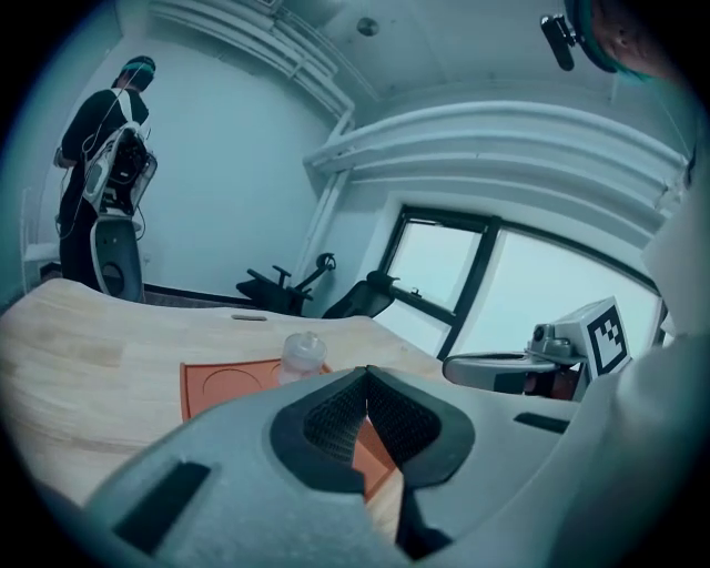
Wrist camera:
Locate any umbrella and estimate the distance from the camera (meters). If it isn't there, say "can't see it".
can't see it
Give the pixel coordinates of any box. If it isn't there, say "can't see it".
223,383
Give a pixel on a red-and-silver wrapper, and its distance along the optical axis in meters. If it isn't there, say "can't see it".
can't see it
